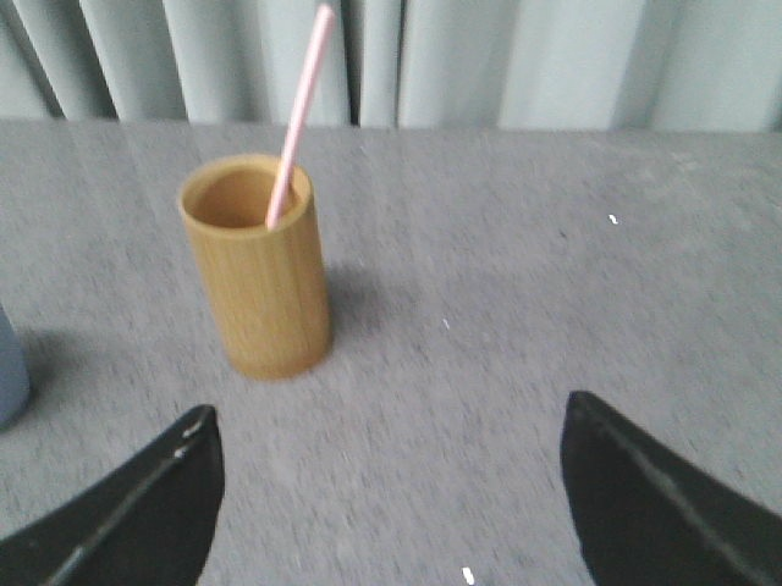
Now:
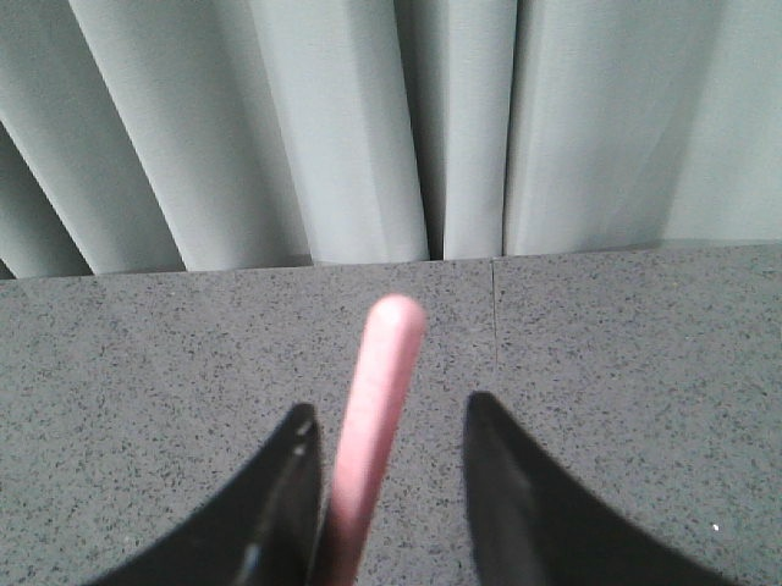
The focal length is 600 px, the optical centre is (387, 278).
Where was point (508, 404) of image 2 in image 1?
[387, 180]
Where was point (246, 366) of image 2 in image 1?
hidden
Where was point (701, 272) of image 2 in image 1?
[508, 128]
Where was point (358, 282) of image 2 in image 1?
[304, 125]
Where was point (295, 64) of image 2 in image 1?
out of view
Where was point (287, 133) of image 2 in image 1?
[265, 21]
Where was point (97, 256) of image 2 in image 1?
[122, 102]
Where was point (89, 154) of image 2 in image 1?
[131, 26]
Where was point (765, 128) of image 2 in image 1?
[548, 44]
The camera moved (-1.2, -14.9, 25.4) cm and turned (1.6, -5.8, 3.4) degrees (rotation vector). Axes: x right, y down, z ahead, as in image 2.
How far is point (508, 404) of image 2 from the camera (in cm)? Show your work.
In image 1: (387, 180)
Lens distortion: small
With the camera's turn undone = (387, 180) rotated by (-1.6, 5.8, -3.4) degrees = (442, 195)
Disparity in y = 195 - 404 = -209 px
Pixels from centre = 195 - 278 = -83 px
Depth = (focal length × move down - pixels from centre × move ahead) / disparity = (600 × (-14.9) - (-83) × 25.4) / (-209) = (-8940 - (-2108.2)) / (-209) = -6831.8 / (-209) = 32.7 cm
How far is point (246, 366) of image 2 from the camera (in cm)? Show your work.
In image 1: hidden, so can't triangulate
Estimated depth ≈ 37.5 cm
